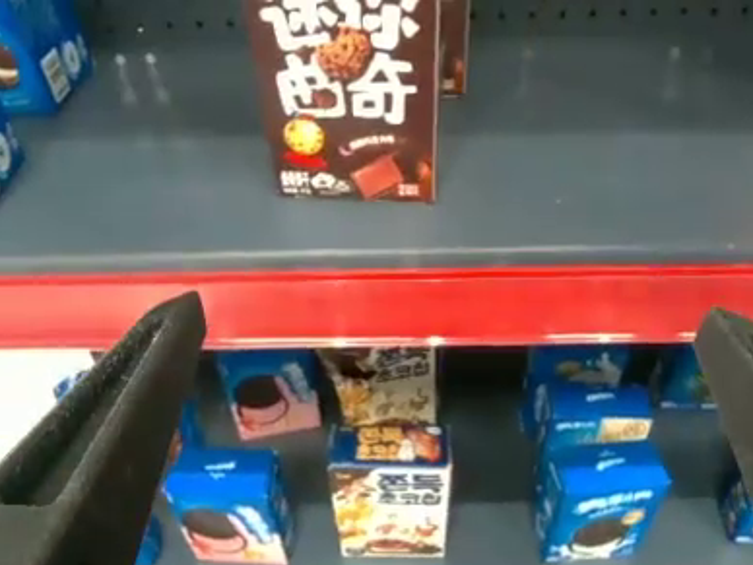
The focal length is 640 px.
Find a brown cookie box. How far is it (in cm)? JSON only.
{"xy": [346, 55], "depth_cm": 30.2}
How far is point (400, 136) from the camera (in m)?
0.332
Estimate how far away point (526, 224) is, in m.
0.350
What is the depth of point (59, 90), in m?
0.446
